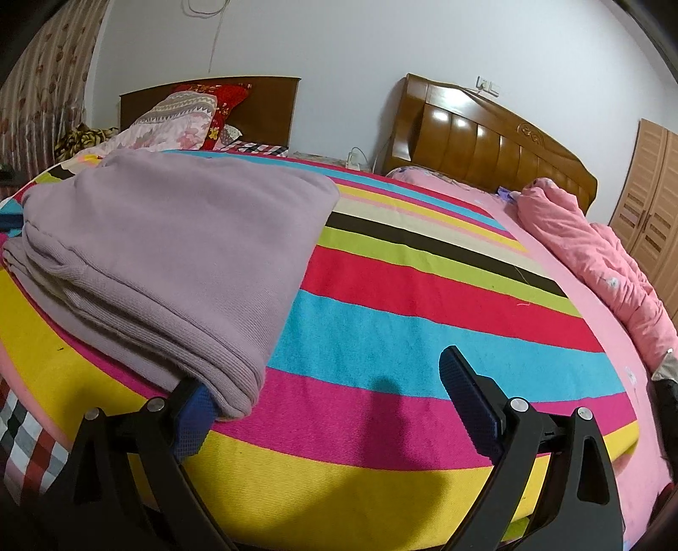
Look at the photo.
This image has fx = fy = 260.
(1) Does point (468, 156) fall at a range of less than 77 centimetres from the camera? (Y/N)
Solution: N
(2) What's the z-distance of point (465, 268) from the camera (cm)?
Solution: 27.0 centimetres
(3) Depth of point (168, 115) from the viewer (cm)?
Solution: 96.4 centimetres
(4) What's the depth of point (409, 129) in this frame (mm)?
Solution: 1307 millimetres
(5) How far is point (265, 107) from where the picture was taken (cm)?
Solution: 131.4 centimetres
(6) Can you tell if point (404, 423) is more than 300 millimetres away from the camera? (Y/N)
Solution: N
